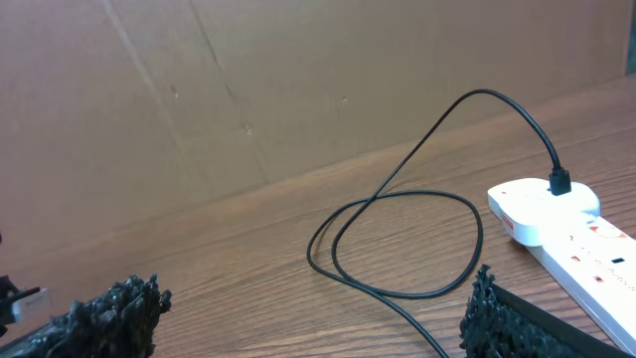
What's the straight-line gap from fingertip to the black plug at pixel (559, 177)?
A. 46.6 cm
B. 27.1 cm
B
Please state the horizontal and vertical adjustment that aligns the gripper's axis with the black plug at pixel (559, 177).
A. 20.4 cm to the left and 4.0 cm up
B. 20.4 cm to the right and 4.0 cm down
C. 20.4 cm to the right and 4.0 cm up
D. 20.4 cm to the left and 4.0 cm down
B
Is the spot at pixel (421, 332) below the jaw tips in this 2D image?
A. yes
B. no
A
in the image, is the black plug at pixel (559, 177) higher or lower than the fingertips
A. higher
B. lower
A
